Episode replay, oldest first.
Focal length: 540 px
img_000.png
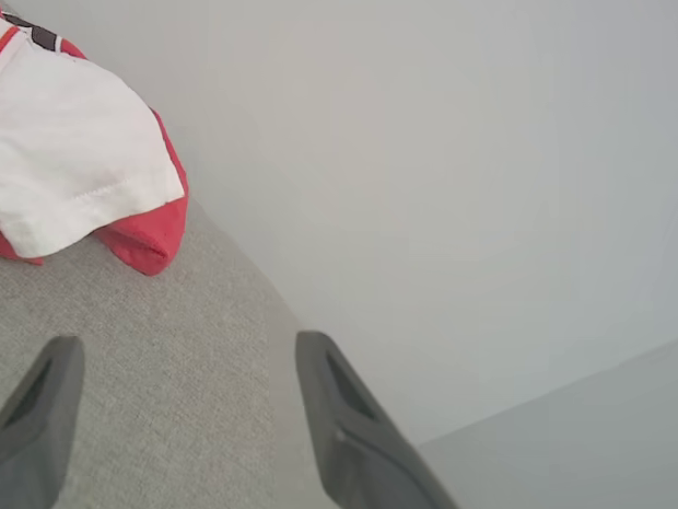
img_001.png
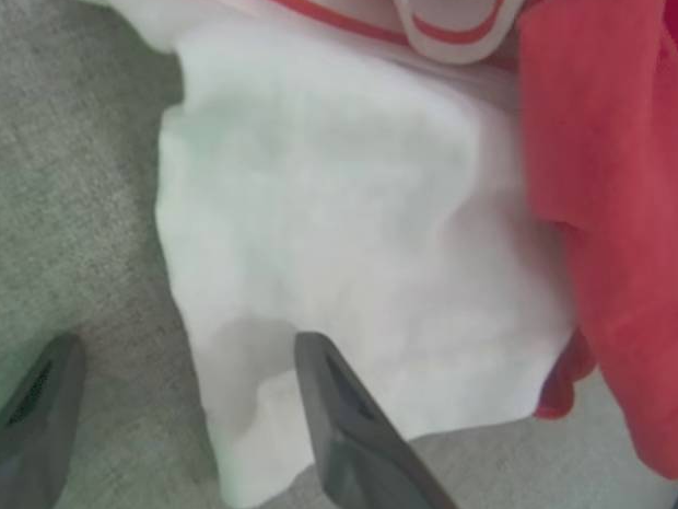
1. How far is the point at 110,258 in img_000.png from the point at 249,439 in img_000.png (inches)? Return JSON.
{"estimate_in": 4.9}
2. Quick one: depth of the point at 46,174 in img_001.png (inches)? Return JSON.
{"estimate_in": 3.0}
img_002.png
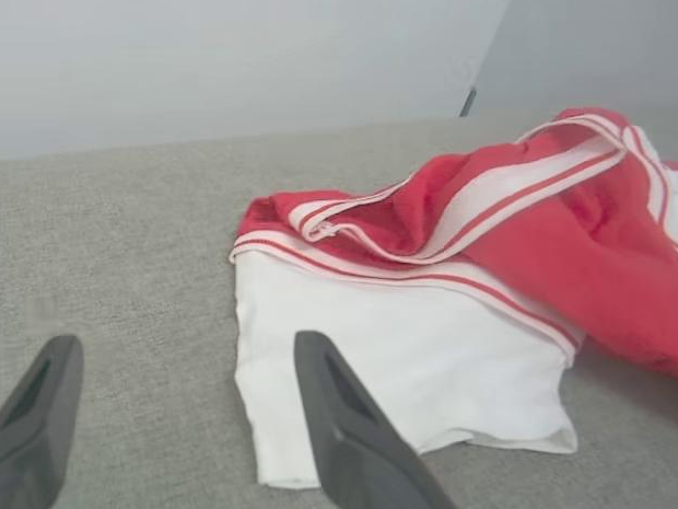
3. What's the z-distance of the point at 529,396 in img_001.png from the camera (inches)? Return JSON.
{"estimate_in": 5.4}
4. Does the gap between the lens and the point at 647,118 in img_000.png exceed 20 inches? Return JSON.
{"estimate": true}
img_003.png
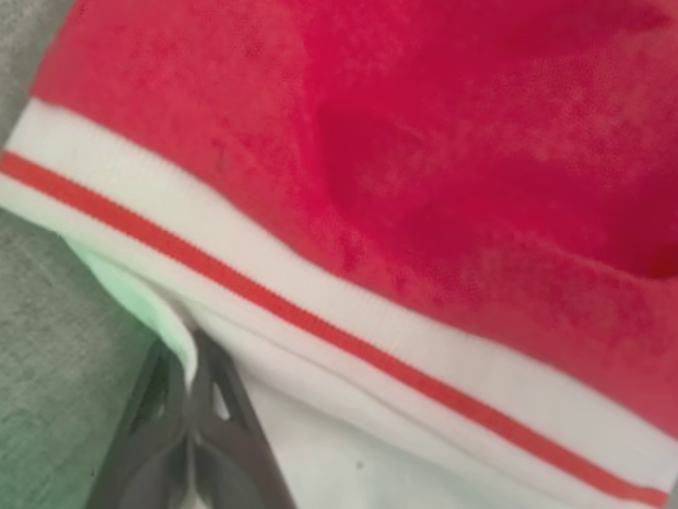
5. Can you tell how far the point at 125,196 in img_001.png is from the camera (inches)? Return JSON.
{"estimate_in": 3.3}
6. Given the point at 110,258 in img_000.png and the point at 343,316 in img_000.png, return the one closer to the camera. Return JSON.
{"estimate": "point at 110,258 in img_000.png"}
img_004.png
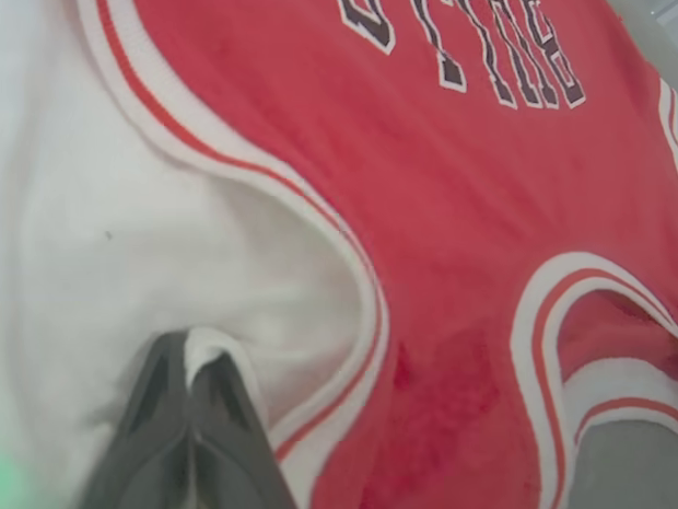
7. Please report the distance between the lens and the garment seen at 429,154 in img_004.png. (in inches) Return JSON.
{"estimate_in": 6.4}
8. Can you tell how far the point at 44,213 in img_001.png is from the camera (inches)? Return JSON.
{"estimate_in": 3.0}
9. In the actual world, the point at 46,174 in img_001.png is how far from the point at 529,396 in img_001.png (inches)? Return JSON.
{"estimate_in": 4.5}
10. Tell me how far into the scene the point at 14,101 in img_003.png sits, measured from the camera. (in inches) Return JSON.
{"estimate_in": 3.0}
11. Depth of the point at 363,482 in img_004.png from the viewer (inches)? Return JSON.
{"estimate_in": 4.3}
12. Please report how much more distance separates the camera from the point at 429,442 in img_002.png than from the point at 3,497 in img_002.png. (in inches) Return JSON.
{"estimate_in": 5.9}
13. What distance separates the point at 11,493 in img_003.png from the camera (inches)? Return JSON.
{"estimate_in": 2.9}
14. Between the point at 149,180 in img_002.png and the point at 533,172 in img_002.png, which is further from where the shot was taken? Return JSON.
{"estimate": "point at 149,180 in img_002.png"}
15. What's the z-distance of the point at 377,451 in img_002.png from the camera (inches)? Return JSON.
{"estimate_in": 3.1}
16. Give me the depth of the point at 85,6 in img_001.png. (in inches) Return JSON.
{"estimate_in": 3.2}
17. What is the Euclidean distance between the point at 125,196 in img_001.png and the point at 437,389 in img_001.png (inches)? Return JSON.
{"estimate_in": 3.1}
